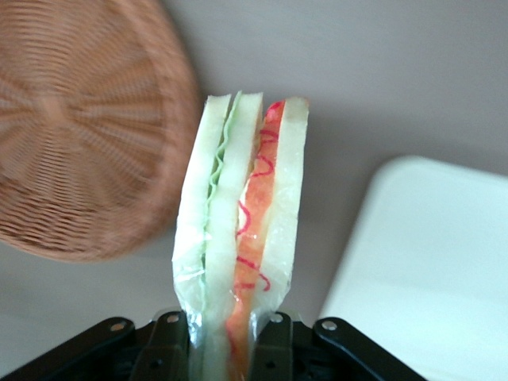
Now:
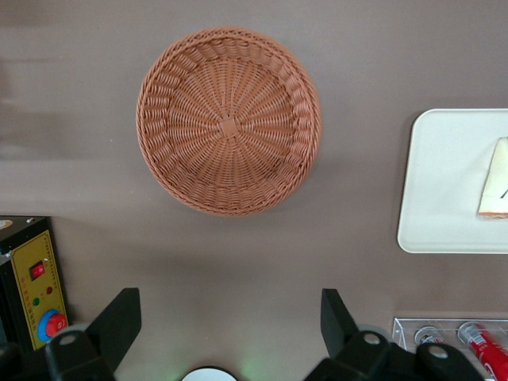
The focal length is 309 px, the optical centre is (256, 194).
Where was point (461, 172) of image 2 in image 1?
[436, 266]
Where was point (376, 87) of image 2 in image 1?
[325, 96]
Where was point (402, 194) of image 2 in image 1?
[336, 276]
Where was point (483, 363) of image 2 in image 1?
out of view
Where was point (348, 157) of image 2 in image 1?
hidden
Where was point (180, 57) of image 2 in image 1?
out of view
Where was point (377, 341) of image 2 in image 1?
on the gripper
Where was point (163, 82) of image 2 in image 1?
out of view
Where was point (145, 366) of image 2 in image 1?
out of view
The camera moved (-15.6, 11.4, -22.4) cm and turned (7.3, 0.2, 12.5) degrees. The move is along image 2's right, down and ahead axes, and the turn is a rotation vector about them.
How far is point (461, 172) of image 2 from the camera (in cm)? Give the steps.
Match in image 1: (436, 266)
Lens distortion: small
With the camera's turn undone = (436, 266) rotated by (-7.3, -0.2, -12.5) degrees = (456, 266)
Parallax in y = 266 − 172 = 94 px
Pixels from centre = 266 − 194 = 72 px
Depth = (focal length × move down − pixels from centre × move ahead) / parallax = (309 × 11.4 − 72 × (-22.4)) / 94 = (3522.6 − (-1612.8)) / 94 = 5135.4 / 94 = 54.6 cm
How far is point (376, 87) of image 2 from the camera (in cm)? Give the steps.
Match in image 1: (325, 96)
Lens distortion: small
With the camera's turn undone = (325, 96) rotated by (-7.3, -0.2, -12.5) degrees = (304, 126)
Parallax in x = 304 − 376 = -72 px
Pixels from centre = 304 − 256 = 48 px
Depth = (focal length × move right − pixels from centre × move ahead) / parallax = (309 × (-15.6) − 48 × (-22.4)) / (-72) = (-4820.4 − (-1075.2)) / (-72) = -3745.2 / (-72) = 52.0 cm
